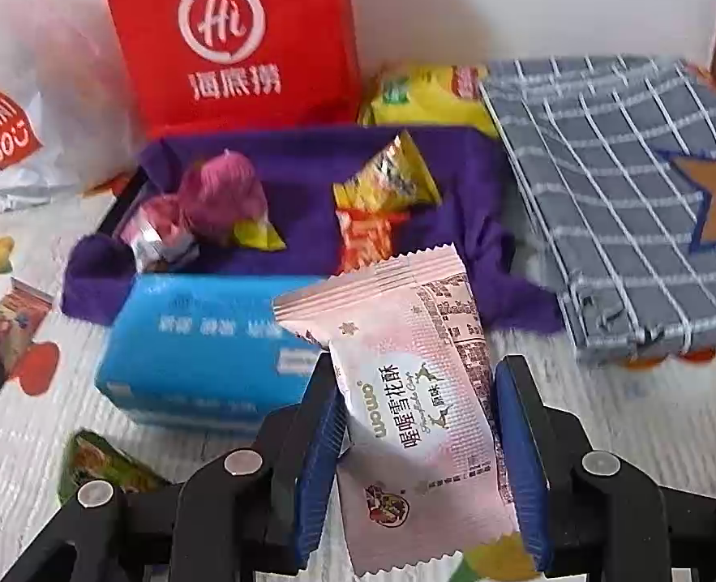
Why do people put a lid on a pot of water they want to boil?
To trap heat so it boils faster

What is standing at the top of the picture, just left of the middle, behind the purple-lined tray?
It is a red bag or box with a white round 'Hi' logo and Chinese writing.

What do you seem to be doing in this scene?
I seem to be picking up or moving a wrapped snack with my gripper.

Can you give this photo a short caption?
Gripper holding a pink snack packet

distance from camera to the spot at pixel <83, 387> (m)?
0.328

Is it the yellow packet near <428, 94> or the spot at pixel <481, 519> that's closer to the camera?
spot at pixel <481, 519>

